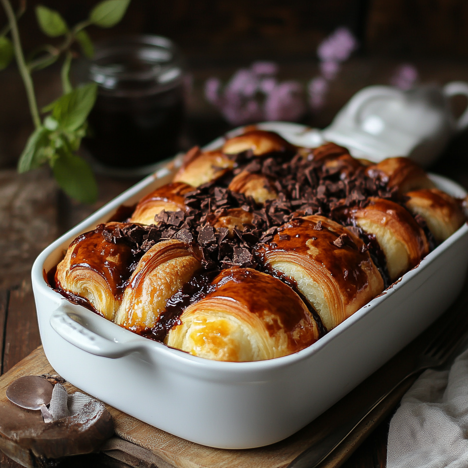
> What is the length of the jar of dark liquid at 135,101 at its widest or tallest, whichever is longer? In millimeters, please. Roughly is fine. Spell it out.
One hundred thirteen millimetres
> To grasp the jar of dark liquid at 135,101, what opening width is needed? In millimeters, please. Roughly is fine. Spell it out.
Seventy-four millimetres
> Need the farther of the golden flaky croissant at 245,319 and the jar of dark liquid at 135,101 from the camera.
The jar of dark liquid
